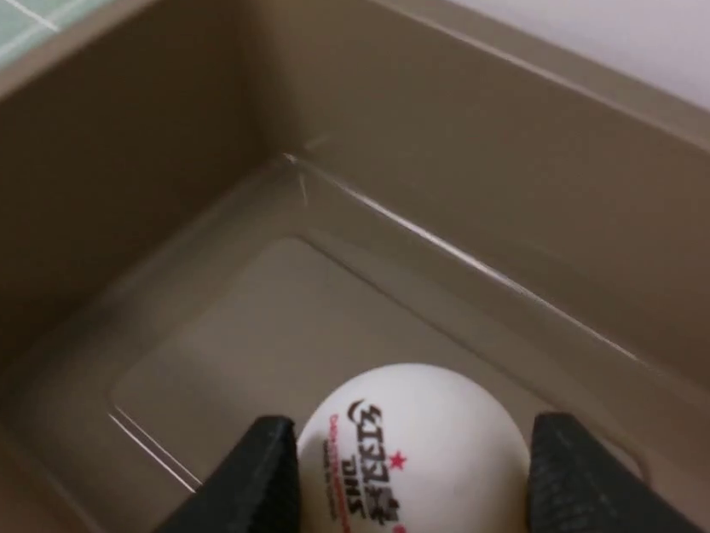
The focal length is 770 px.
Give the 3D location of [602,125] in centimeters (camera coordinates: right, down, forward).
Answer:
(7.9, -4.5, 24.5)

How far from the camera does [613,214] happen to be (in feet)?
0.865

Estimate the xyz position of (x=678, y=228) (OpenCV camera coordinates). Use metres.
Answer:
(0.105, -0.012, 0.247)

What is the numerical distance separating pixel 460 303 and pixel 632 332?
0.225ft

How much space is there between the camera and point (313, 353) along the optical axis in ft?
1.018

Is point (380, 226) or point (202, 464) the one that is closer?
point (202, 464)

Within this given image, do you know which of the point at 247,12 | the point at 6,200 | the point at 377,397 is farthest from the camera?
the point at 247,12

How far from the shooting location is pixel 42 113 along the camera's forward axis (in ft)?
0.881

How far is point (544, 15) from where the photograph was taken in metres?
0.273

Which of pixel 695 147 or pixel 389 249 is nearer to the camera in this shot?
pixel 695 147

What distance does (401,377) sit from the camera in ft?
0.386

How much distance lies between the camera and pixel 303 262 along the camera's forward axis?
0.341 metres

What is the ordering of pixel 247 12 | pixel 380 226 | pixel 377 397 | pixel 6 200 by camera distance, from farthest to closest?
pixel 380 226, pixel 247 12, pixel 6 200, pixel 377 397

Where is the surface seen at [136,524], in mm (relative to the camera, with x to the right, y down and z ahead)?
(-76, 90, 274)

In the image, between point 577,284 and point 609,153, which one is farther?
point 577,284

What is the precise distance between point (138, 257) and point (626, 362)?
0.201m

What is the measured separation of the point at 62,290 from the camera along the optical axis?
0.310 m

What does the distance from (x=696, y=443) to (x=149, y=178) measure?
0.229 metres

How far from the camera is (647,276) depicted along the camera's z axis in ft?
0.881

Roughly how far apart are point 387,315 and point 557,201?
0.277ft

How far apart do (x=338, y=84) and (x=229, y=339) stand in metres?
0.116

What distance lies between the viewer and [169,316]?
0.328 m
